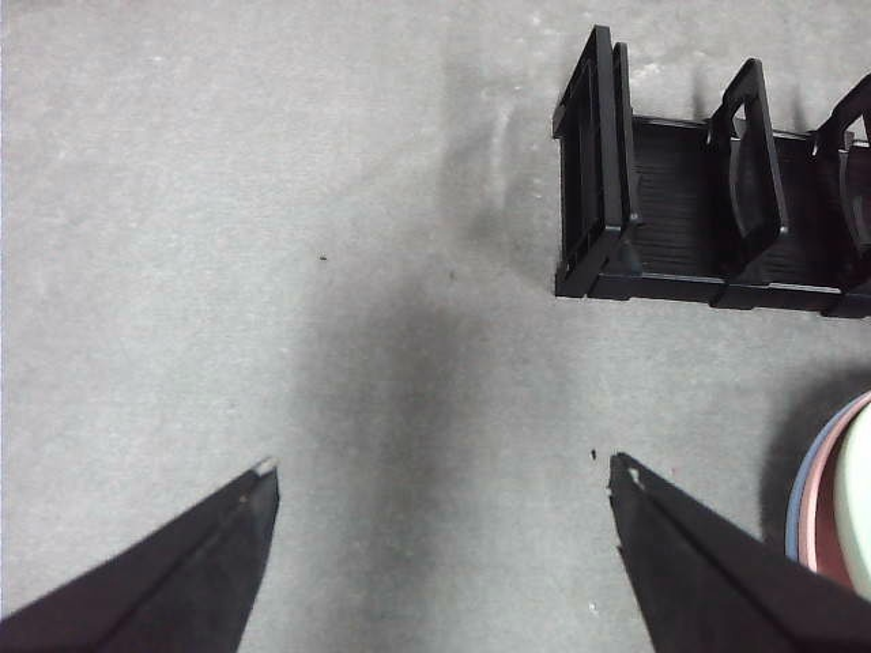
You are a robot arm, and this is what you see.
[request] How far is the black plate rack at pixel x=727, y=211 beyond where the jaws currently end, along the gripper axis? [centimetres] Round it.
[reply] 26 centimetres
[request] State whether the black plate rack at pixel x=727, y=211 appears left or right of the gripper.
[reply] Right
